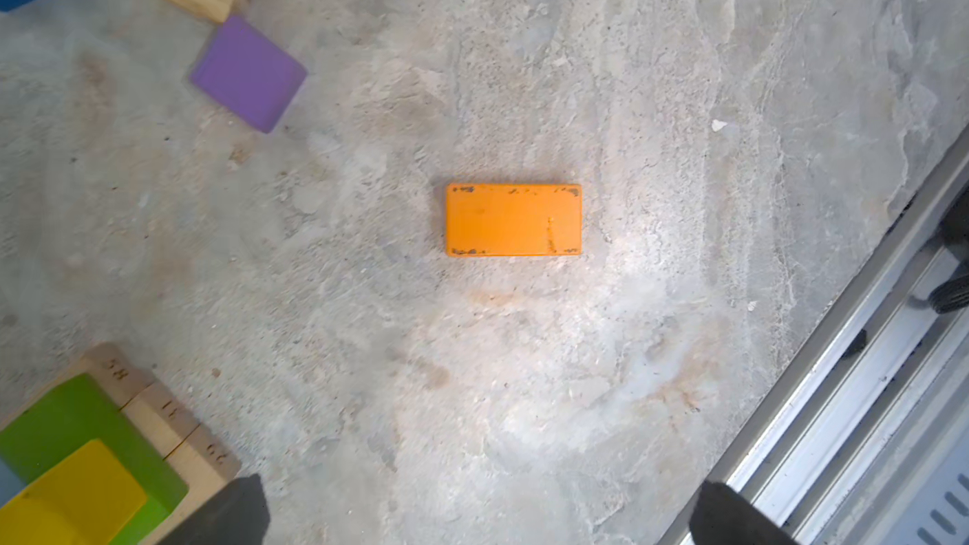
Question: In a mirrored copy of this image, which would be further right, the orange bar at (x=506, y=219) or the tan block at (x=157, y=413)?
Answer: The tan block

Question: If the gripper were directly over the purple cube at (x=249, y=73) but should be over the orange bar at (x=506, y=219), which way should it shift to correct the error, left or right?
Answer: Right

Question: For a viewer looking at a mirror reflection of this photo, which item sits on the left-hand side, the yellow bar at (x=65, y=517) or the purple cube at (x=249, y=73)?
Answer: The purple cube

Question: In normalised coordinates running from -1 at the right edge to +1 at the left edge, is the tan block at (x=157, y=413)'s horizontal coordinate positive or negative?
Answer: Positive

